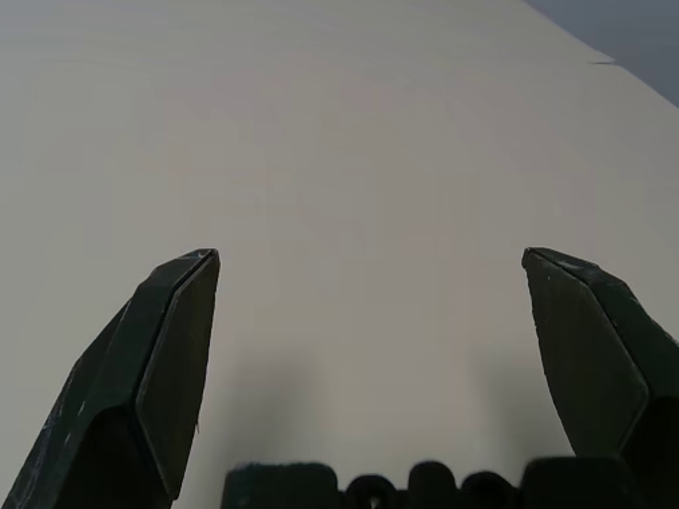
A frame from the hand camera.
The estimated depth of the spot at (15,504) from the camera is 6.5cm.
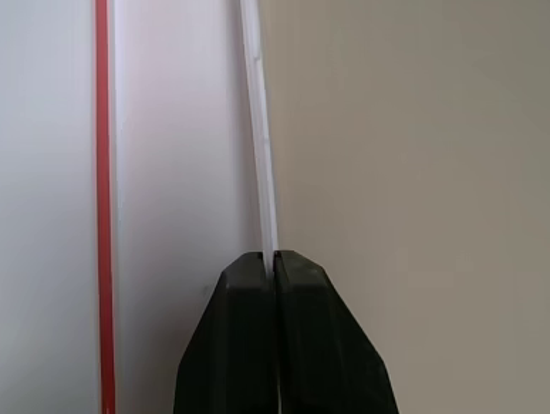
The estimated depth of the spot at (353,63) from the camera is 14.5cm.
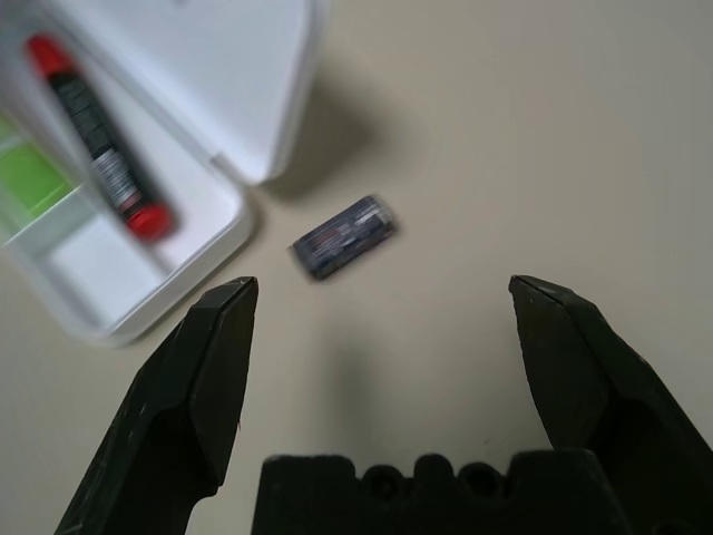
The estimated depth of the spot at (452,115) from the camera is 21.3cm.
